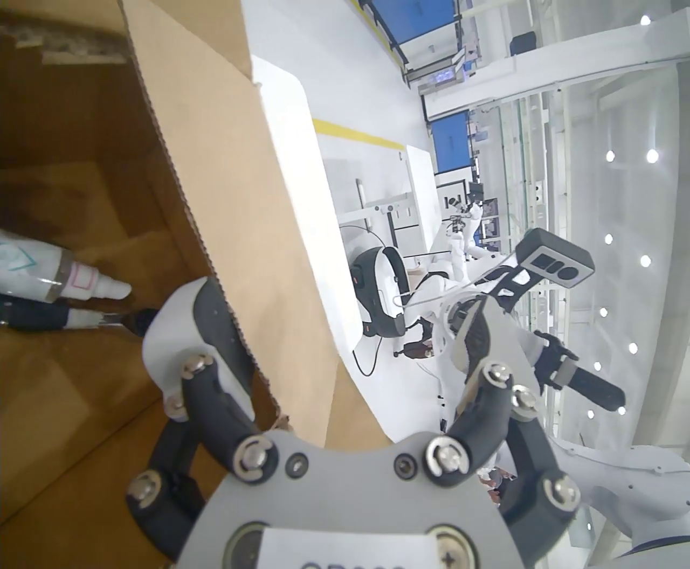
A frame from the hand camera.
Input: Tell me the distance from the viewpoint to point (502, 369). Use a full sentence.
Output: Point (502, 369) lies at roughly 0.08 m from the camera.
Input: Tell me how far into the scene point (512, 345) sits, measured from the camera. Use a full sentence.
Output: Point (512, 345) lies at roughly 0.10 m from the camera.
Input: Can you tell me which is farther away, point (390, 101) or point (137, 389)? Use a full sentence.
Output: Depth comparison of point (390, 101) and point (137, 389): the farther is point (390, 101).
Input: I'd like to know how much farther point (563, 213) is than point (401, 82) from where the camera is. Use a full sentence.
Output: Seen from the camera, point (563, 213) lies further off than point (401, 82) by about 0.72 m.
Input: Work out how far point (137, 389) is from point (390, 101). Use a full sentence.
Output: The Euclidean distance from point (137, 389) to point (390, 101) measures 4.48 m.
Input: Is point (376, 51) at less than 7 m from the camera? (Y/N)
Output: Y.
